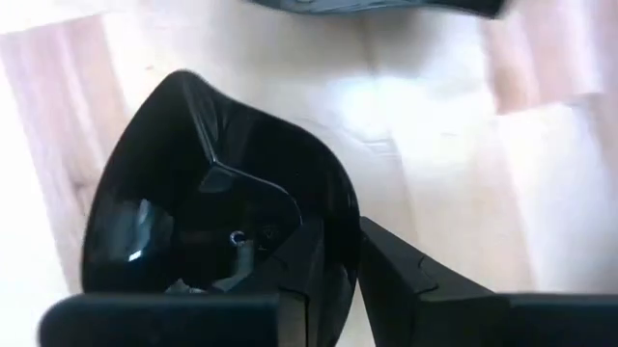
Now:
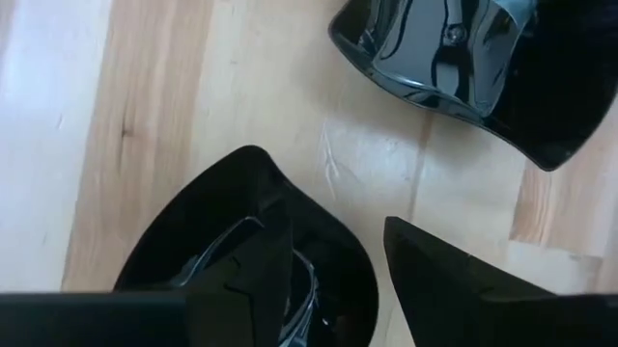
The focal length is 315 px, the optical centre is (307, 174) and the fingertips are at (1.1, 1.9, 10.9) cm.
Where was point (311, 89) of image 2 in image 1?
[238, 60]
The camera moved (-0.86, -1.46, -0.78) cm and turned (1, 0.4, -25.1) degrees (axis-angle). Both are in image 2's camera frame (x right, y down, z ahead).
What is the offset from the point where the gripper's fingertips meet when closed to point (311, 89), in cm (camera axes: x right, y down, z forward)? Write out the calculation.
In image 1: (238, 60)
Lens distortion: small
Without the rotation = (238, 60) rotated by (-1, -0.4, 25.1) degrees = (290, 47)
Disparity in y = 47 - 89 = -42 px
Pixels from centre = 47 - 174 = -127 px
Depth = (focal length · move down - pixels from centre · move ahead) / disparity = (315 · (-1.46) - (-127) · (-0.78)) / (-42) = (-459.9 - 99.06) / (-42) = -558.96 / (-42) = 13.3 cm
Right of the camera = (x - centre x) · depth / focal length = (311 - 307) · 13.3 / 315 = 0.2 cm
Down from the camera = (y - centre y) · depth / focal length = (89 - 174) · 13.3 / 315 = -3.6 cm
From the fingertips = (right, down, depth) - fingertips = (0.2, -3.6, 13.3) - (1.1, 1.9, 10.9) = (-0.9, -5.5, 2.4) cm
If I closed now, would that point be between the fingertips? no
